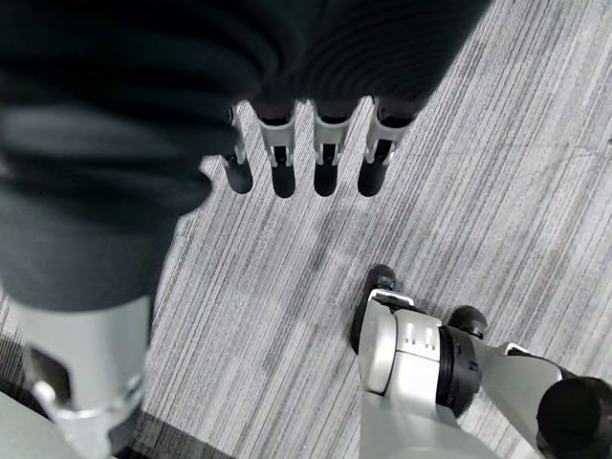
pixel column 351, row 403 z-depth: 0.601 metres.
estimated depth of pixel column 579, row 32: 0.538 metres.
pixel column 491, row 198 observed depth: 0.558 metres.
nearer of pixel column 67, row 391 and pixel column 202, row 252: Pixel column 67, row 391.
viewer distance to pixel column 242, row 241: 0.590 metres.
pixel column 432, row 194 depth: 0.564 metres.
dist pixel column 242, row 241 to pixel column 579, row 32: 0.733 metres.
